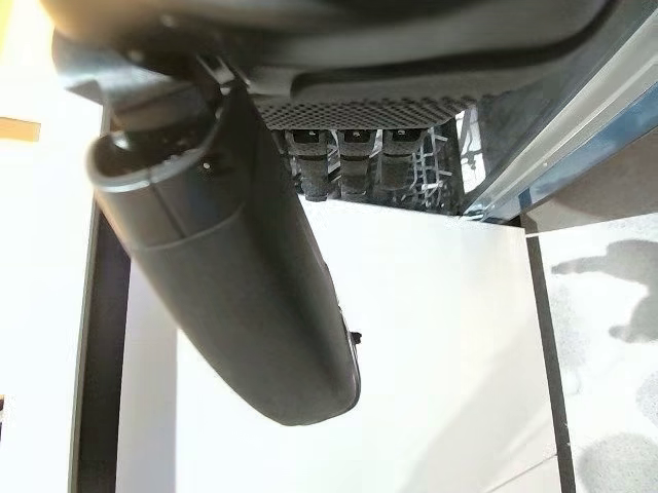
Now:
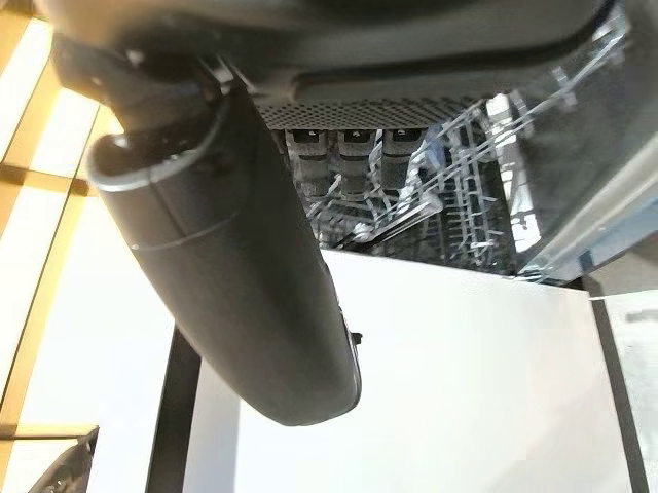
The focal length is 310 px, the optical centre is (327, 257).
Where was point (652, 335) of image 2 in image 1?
[578, 272]
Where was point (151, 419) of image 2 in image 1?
[70, 378]
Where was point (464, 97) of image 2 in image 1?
on the gripper
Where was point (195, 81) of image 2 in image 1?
on the gripper
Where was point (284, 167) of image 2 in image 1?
on the gripper
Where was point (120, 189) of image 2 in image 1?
on the gripper
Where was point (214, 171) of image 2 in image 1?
on the gripper
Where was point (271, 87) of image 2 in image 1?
on the gripper
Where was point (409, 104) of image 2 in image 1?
on the gripper
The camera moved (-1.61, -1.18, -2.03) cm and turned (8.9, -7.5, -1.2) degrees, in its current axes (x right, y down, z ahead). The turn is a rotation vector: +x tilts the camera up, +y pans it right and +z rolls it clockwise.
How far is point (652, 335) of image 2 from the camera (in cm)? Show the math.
Same point in image 1: (578, 272)
Lens distortion: small
Corrected for the turn = (578, 272) rotated by (-8.9, 7.5, 1.2) degrees = (660, 333)
Parallax in x = 660 - 652 = 8 px, too small to triangulate
Depth ≈ 59.3 cm
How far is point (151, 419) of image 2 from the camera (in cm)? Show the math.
Same point in image 1: (70, 378)
Lens distortion: small
Corrected for the turn = (70, 378) rotated by (-8.9, 7.5, 1.2) degrees = (114, 417)
Parallax in x = 114 - 151 = -37 px
Pixels from centre = 114 - 327 = -213 px
Depth = (focal length · move right - pixels from centre · move ahead) / parallax = (310 · (-1.61) - (-213) · (-2.03)) / (-37) = (-499.1 - 432.39) / (-37) = -931.49 / (-37) = 25.2 cm
